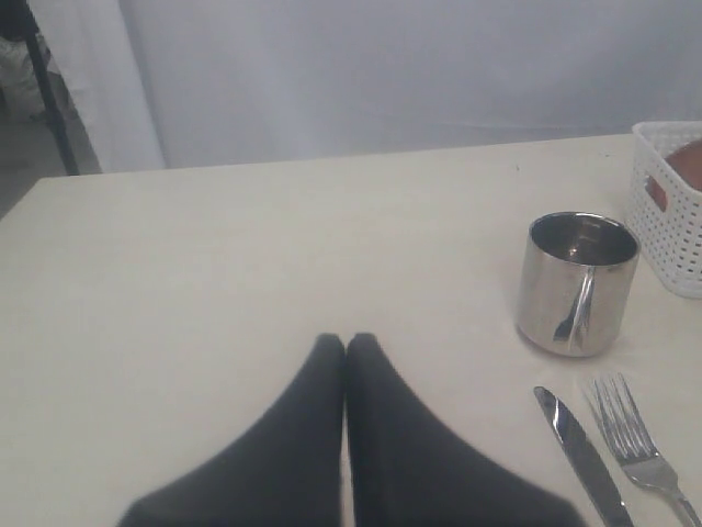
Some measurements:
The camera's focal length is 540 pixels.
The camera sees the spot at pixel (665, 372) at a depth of 35.8 centimeters.
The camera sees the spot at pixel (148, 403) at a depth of 37.0 centimeters.
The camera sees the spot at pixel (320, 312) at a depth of 43.3 centimeters.
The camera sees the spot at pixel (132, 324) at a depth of 44.0 centimeters.
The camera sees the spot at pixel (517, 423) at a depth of 33.2 centimeters.
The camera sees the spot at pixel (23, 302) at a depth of 47.5 centimeters.
